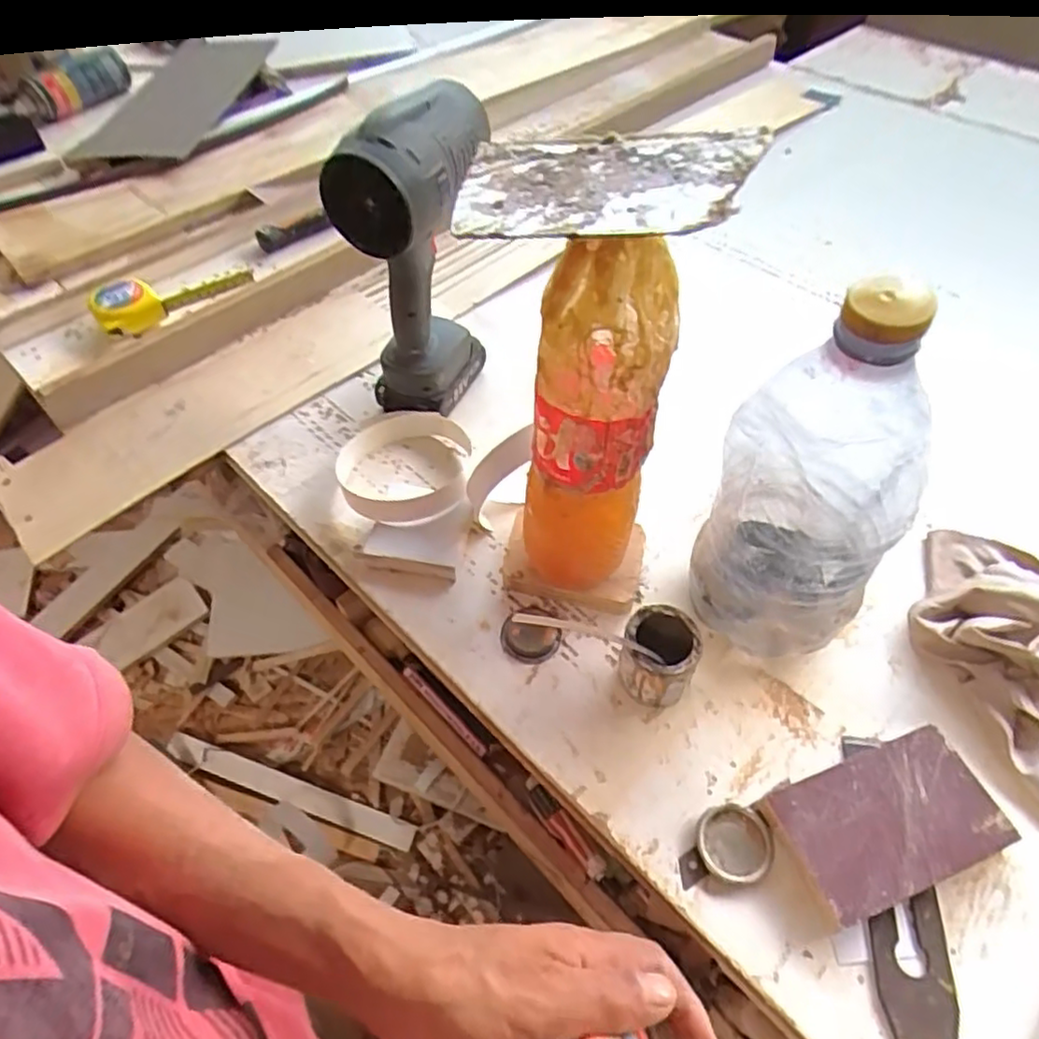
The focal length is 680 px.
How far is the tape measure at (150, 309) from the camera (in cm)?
74.6
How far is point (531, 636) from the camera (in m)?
0.528
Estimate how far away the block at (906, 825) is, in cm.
43.6
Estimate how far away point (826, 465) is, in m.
0.384
